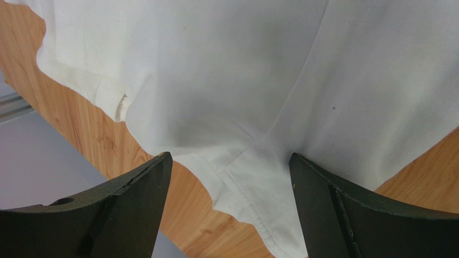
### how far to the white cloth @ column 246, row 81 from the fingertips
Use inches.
The gap is 2.0 inches.

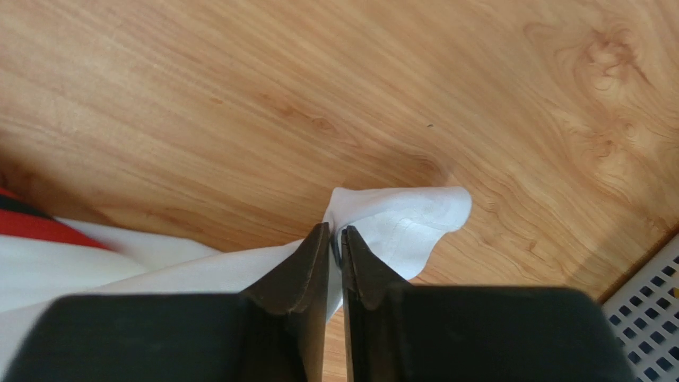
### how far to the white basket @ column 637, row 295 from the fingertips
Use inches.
The gap is 10.4 inches.

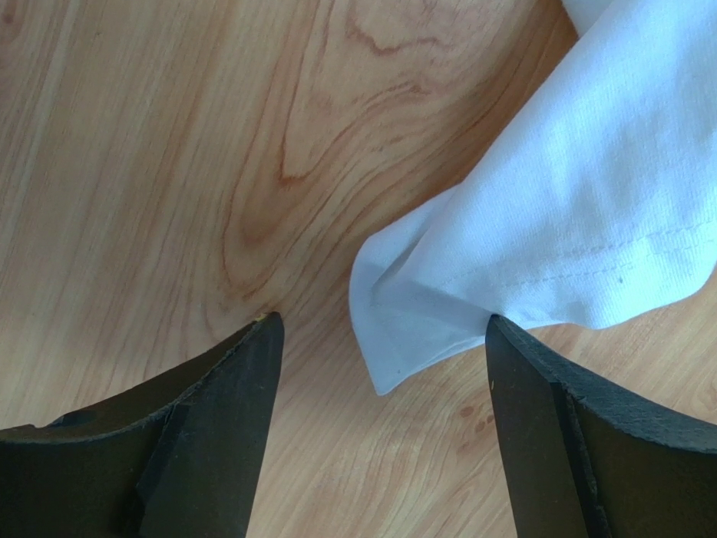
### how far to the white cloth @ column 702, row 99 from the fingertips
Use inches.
The gap is 3.9 inches.

